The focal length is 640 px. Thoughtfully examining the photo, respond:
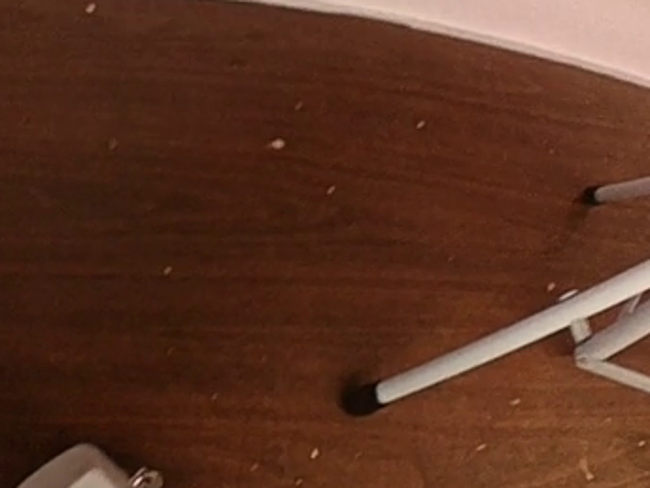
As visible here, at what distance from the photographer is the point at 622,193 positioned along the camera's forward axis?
51.1 centimetres

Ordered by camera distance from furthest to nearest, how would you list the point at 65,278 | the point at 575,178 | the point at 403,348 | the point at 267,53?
the point at 575,178
the point at 267,53
the point at 403,348
the point at 65,278

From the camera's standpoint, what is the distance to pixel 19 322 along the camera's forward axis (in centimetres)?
36.4

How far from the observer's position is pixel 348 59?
1.880 feet

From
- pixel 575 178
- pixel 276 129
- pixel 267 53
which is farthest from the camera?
pixel 575 178

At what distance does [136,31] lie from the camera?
51.6 cm

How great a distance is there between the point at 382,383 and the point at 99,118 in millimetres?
286

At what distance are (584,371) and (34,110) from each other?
18.84 inches

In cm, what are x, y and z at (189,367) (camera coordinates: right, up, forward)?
(-8.4, -7.7, 38.5)

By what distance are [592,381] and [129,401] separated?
0.355 m

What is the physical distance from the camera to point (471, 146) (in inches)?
22.23

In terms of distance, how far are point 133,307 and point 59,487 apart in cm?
24.2

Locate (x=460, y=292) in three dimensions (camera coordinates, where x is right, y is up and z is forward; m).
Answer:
(0.103, -0.036, 0.479)

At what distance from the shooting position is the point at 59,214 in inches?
16.13

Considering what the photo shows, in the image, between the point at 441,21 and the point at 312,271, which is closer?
the point at 312,271

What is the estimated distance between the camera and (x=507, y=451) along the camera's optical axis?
424 millimetres

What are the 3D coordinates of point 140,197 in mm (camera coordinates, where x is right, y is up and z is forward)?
(-130, 33, 436)

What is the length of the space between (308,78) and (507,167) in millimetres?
196

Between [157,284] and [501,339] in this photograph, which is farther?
[157,284]

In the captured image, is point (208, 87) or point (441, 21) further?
point (441, 21)

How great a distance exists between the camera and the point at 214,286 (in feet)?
1.372

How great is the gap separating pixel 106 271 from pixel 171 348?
0.068 meters

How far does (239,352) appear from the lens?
40.1 cm
